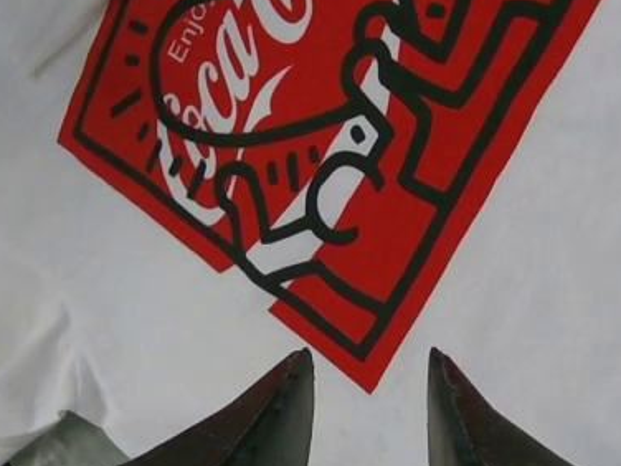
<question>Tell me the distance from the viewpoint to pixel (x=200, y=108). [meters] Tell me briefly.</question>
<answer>I'd estimate 0.356 m.</answer>
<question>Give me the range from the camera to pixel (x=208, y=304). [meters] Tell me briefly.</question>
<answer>Maybe 0.350 m.</answer>
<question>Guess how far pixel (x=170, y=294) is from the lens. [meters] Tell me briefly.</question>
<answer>About 0.365 m.</answer>
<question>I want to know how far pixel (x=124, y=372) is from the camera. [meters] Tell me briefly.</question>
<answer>It's about 0.382 m away.</answer>
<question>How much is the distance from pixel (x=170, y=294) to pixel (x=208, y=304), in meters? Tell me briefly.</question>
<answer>Just about 0.027 m.</answer>
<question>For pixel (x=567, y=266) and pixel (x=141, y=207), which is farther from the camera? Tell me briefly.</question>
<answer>I think pixel (x=141, y=207).</answer>
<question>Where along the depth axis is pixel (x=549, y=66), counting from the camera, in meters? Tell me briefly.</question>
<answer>Close to 0.253 m.</answer>
